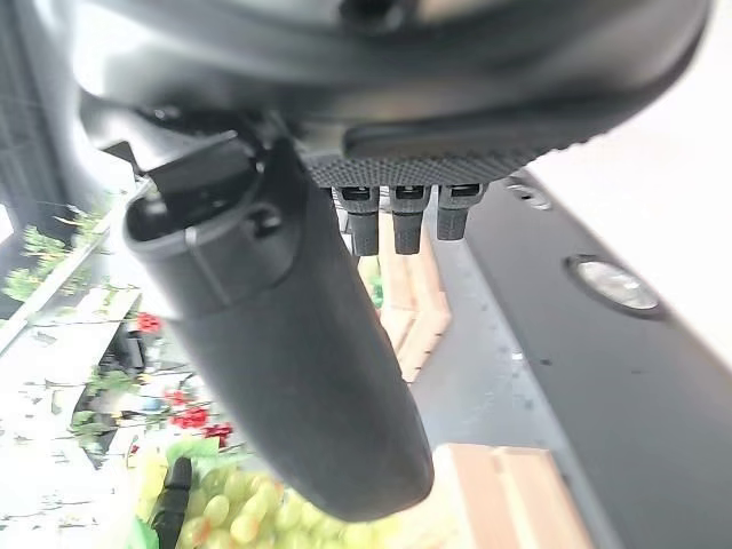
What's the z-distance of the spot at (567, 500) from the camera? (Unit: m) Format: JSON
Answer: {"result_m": 0.376}
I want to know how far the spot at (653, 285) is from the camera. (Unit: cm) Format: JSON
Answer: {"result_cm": 68.1}
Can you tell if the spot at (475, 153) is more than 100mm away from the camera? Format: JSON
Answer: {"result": false}
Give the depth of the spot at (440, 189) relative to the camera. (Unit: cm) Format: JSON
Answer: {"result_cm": 12.9}
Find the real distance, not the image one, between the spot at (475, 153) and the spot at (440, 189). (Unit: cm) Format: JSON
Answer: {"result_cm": 7.0}
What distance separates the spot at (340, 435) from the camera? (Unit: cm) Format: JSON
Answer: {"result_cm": 7.2}
